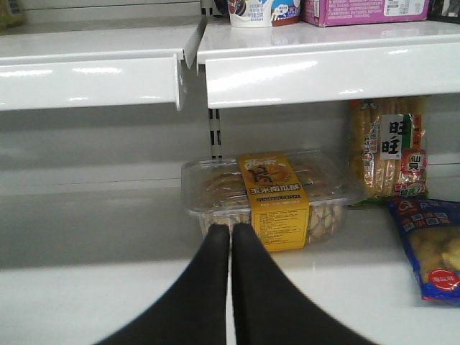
narrower than 0.06 m, the yellow label located at x=278, y=200? Reply YES or NO. NO
need distance the blue snack bag located at x=427, y=222 to the yellow label located at x=278, y=200 0.207 m
Range to the yellow label located at x=278, y=200? 0.436 m
please estimate depth for the blue snack bag located at x=427, y=222 0.475 m
